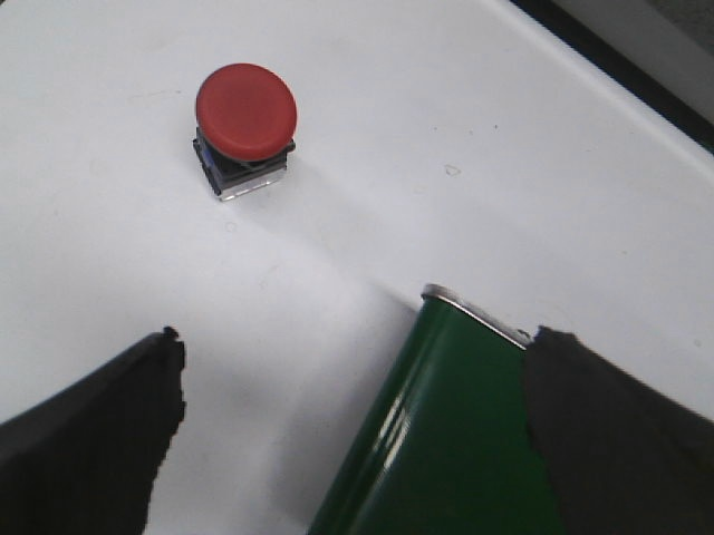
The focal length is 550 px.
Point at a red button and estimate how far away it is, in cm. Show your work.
Position in the image: (247, 110)
Endpoints: (196, 112), (296, 112)
Size in the image = 296 - 196 = 100 px
True size ~ 3.7 cm
Depth = focal length * true size / size in the image = 550 * 3.7 / 100 = 20.4 cm
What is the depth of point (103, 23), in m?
0.274
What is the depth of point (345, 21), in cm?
30.8
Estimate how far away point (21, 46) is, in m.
0.262
